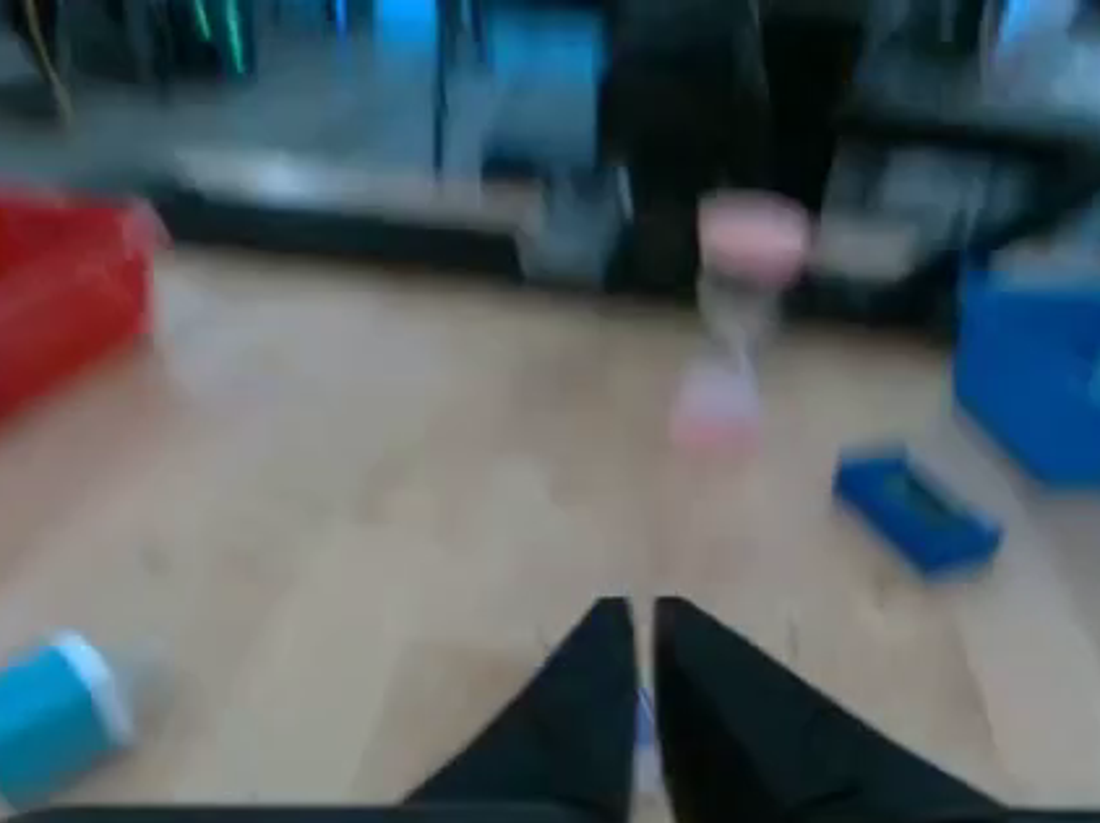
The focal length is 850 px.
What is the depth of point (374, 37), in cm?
438.1
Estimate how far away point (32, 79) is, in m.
3.404
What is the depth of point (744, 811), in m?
0.068
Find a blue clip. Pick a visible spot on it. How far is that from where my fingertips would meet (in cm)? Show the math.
Where the fingertips would meet: pixel (635, 625), depth ≈ 11.0 cm
Blue clip: pixel (947, 537), depth ≈ 31.8 cm
Forward = object depth - fingertip depth = 31.8 - 11.0 = 20.8 cm
Right of the fingertips ≈ 13.7 cm
Down from the fingertips ≈ 0.4 cm
Total distance = √(forward² + right² + down²) = √(20.8² + 13.7² + 0.4²) = 24.9 cm
